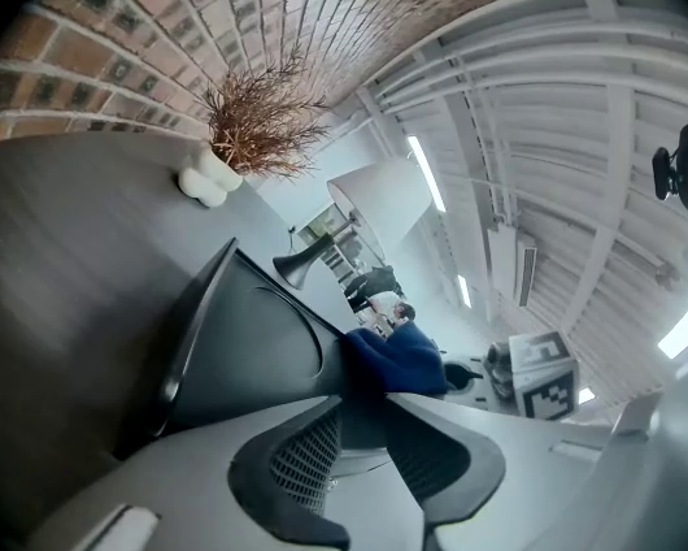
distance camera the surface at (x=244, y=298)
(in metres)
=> around 0.14 m
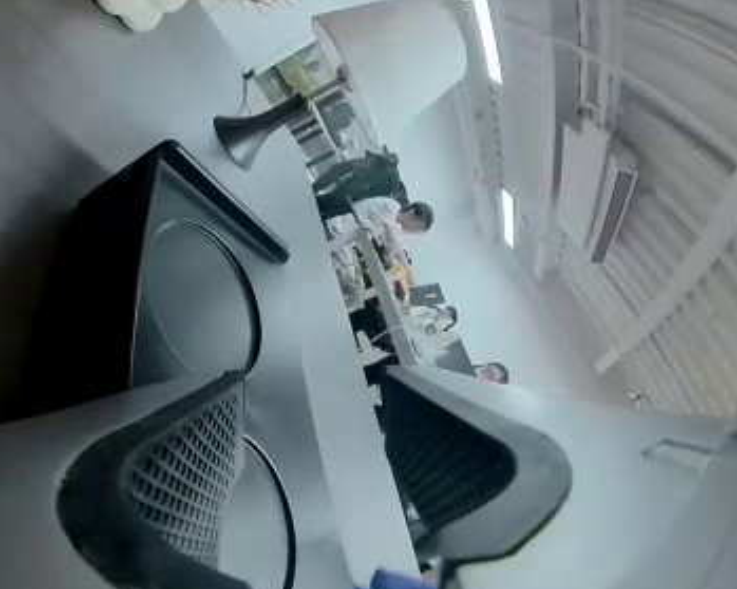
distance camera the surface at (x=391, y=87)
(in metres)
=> around 0.34 m
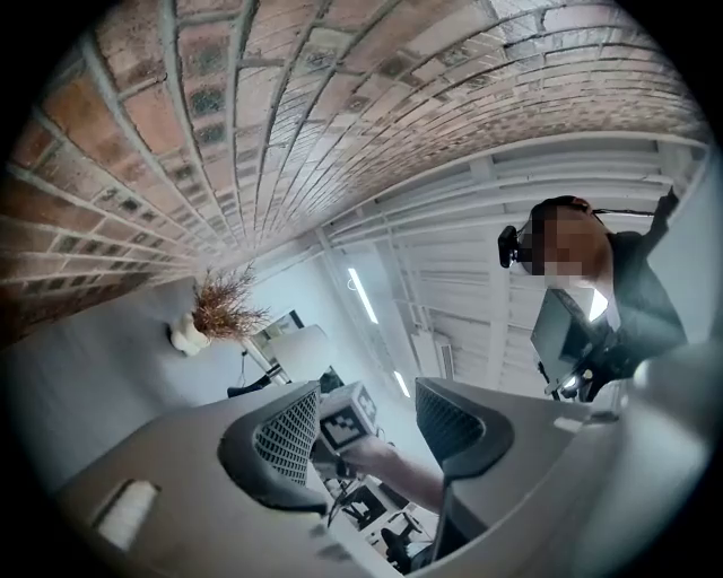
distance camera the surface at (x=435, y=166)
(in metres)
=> around 1.05 m
